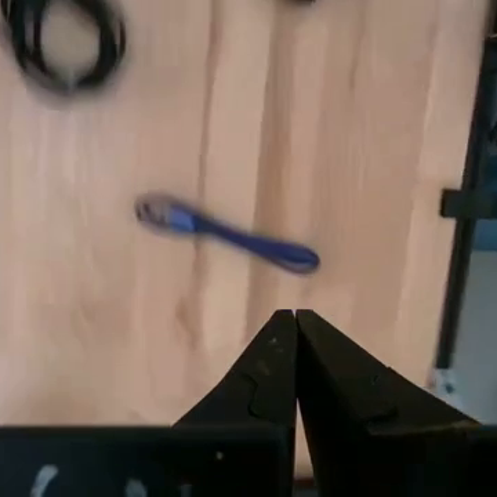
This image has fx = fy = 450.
Tell me the distance from the viewpoint to the black coil seen at (62, 35). Reply in plain English.
The range from the camera to the black coil seen at (62, 35) is 0.322 m.
Camera frame question: should the TCP go up or down to point at the black coil seen at (62, 35)? Reply in plain English.
Seen from the hand camera, aiming at the black coil seen at (62, 35) calls for a shift up.
need to line the fingers up with the black coil seen at (62, 35), which way, left or right? Reply in plain English.
With the gripper as reference, the black coil seen at (62, 35) sits to the left.
